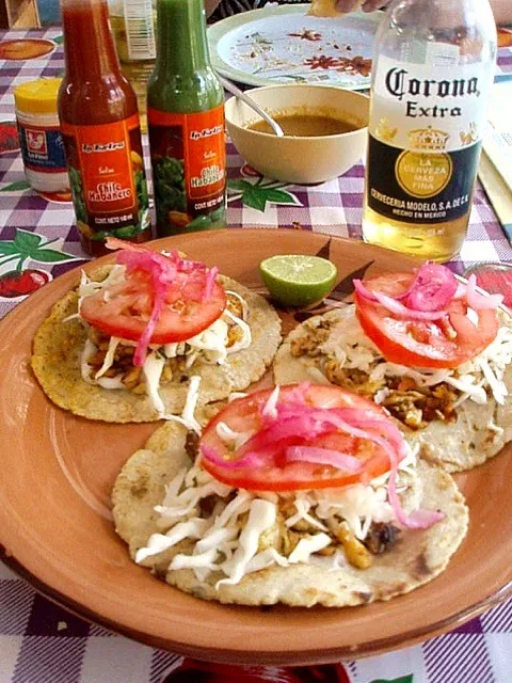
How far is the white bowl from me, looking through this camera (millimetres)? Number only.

1033

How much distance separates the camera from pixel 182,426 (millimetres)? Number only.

814

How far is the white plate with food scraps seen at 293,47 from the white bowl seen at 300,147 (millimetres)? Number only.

307

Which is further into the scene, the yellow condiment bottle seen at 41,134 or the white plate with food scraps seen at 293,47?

white plate with food scraps

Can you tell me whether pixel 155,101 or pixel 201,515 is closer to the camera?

pixel 201,515

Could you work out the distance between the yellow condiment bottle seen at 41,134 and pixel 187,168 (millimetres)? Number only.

164

